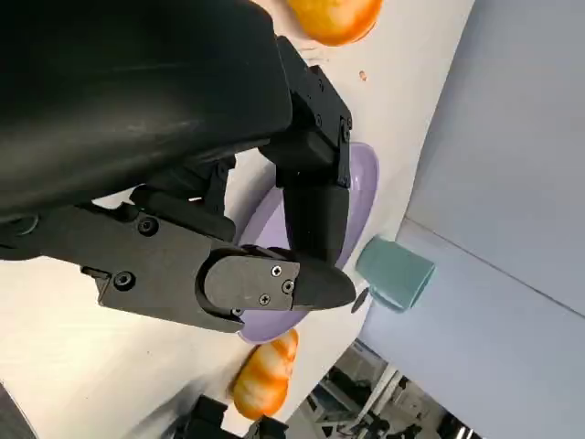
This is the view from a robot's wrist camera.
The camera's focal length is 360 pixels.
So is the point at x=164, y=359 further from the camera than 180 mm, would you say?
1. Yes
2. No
1.
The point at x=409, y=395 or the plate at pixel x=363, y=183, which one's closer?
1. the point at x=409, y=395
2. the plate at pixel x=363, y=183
2.
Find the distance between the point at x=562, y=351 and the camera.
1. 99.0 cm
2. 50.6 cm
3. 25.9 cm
2.
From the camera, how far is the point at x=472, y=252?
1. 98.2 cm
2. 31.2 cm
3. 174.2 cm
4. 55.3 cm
4.
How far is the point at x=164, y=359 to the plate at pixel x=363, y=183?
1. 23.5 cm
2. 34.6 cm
1.
